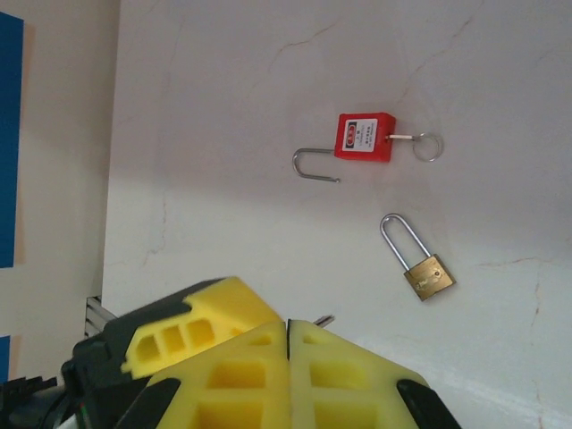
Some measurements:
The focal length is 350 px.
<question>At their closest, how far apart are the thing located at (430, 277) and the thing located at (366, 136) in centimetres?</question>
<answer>~4 centimetres</answer>
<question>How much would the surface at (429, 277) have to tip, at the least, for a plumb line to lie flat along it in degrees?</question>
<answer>~85 degrees</answer>
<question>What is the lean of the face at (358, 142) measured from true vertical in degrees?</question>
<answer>~88 degrees</answer>
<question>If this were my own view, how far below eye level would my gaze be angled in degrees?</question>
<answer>~50 degrees</answer>
